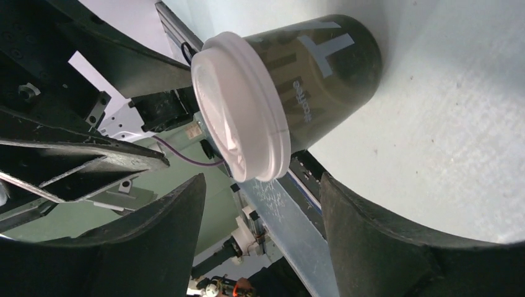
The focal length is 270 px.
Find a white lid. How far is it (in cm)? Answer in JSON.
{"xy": [236, 91], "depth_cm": 12.4}
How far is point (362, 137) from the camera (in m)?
0.226
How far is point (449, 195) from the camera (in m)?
0.177
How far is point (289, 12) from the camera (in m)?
0.229
